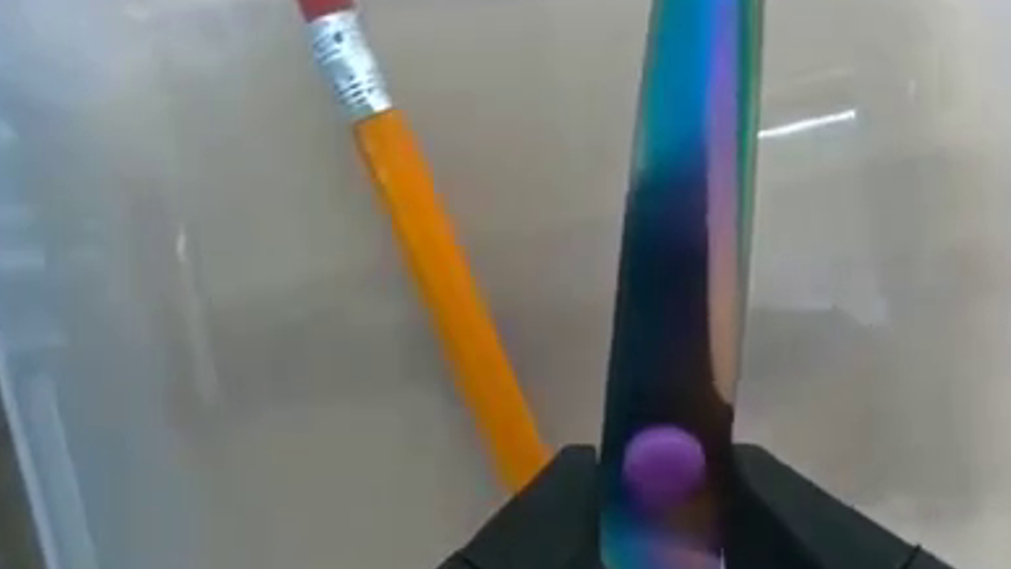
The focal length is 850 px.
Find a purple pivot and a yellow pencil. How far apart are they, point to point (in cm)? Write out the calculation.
Purple pivot: pixel (662, 460), depth ≈ 10.4 cm
Yellow pencil: pixel (419, 246), depth ≈ 12.2 cm
Offset in the image plane ≈ 4.4 cm
Depth offset = 12.2 − 10.4 = 1.8 cm
Distance = √(offset in the image plane² + depth offset²) = √(4.4² + 1.8²) = 4.8 cm
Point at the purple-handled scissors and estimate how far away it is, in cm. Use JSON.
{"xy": [685, 191], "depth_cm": 9.9}
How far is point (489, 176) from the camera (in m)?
0.127
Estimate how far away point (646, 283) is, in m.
0.102
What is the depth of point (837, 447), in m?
0.137
